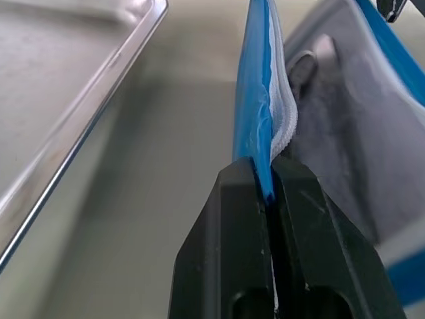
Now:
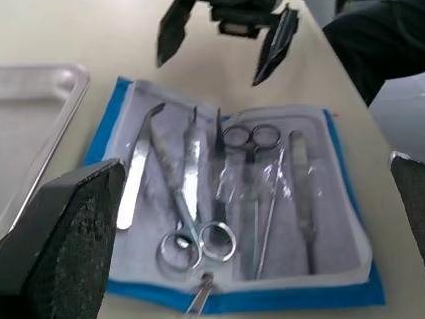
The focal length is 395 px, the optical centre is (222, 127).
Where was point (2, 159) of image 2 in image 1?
[50, 72]
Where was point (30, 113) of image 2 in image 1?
[88, 30]
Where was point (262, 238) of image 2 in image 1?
hidden
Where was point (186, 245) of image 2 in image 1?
hidden
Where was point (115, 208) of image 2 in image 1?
on the gripper
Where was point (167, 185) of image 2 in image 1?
hidden
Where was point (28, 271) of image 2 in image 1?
on the gripper
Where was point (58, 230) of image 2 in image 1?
on the gripper
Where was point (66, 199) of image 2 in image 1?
on the gripper
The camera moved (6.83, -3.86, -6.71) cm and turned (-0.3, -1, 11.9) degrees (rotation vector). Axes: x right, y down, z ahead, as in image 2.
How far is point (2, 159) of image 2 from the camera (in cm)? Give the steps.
Match in image 1: (50, 72)
Lens distortion: small
With the camera's turn undone = (50, 72) rotated by (0.3, 1, -11.9) degrees = (50, 106)
Parallax in y = 106 - 159 = -53 px
Pixels from centre = 106 - 127 = -21 px
Depth = (focal length · move down - pixels from centre · move ahead) / parallax = (395 · (-3.86) - (-21) · (-6.71)) / (-53) = (-1524.7 - 140.91) / (-53) = -1665.61 / (-53) = 31.4 cm
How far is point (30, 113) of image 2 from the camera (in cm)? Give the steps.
Match in image 1: (88, 30)
Lens distortion: small
With the camera's turn undone = (88, 30) rotated by (0.3, 1, -11.9) degrees = (78, 57)
Parallax in y = 57 - 113 = -56 px
Pixels from centre = 57 - 127 = -70 px
Depth = (focal length · move down - pixels from centre · move ahead) / parallax = (395 · (-3.86) - (-70) · (-6.71)) / (-56) = (-1524.7 - 469.7) / (-56) = -1994.4 / (-56) = 35.6 cm
